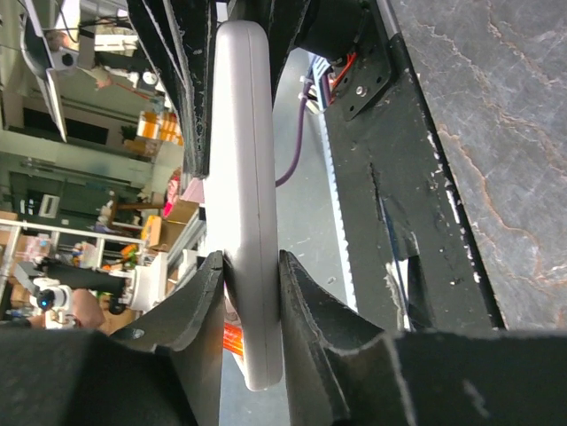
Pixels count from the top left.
Input: Depth of the spot at x=361, y=191 minus depth of the spot at x=519, y=50? (Unit: centimetres) Format: JSON
Output: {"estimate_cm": 10.9}
Input: the spot at x=43, y=78 further than 79 cm from cam
Format: JSON
Output: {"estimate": false}
Input: Between the spot at x=542, y=114 and the spot at x=519, y=50, how far is it? (Unit: centimetres) Format: JSON
Output: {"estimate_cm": 5.0}
Input: does the camera sit more than 100 cm from the spot at x=56, y=241
Format: JSON
Output: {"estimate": true}
Input: Could you check which is nearer to the camera, the spot at x=30, y=139 or the spot at x=542, y=114? Format: JSON
Output: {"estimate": "spot at x=542, y=114"}
Input: If I'm looking through this camera, how far away is the spot at x=494, y=27? (Unit: centimetres) Format: JSON
Output: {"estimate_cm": 27.3}
Input: I want to know how far the spot at x=494, y=27 is from the spot at x=30, y=139. (Unit: centimetres) Format: JSON
Output: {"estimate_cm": 532.8}
